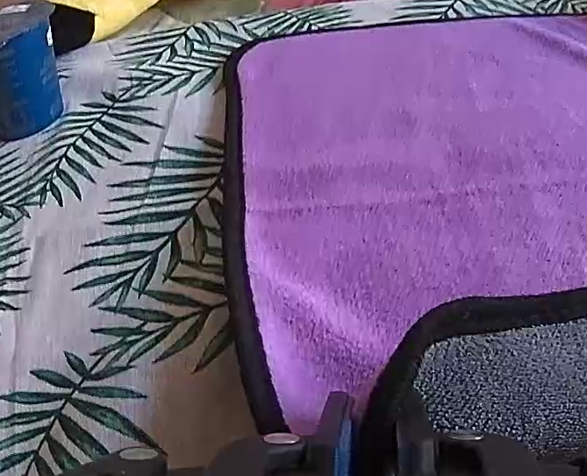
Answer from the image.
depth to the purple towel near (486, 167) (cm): 29
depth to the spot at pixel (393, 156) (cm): 31
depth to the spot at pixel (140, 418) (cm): 21
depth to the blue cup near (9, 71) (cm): 34
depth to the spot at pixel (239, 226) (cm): 27
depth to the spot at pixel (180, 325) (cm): 24
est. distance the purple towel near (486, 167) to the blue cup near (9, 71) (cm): 26
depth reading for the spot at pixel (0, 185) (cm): 34
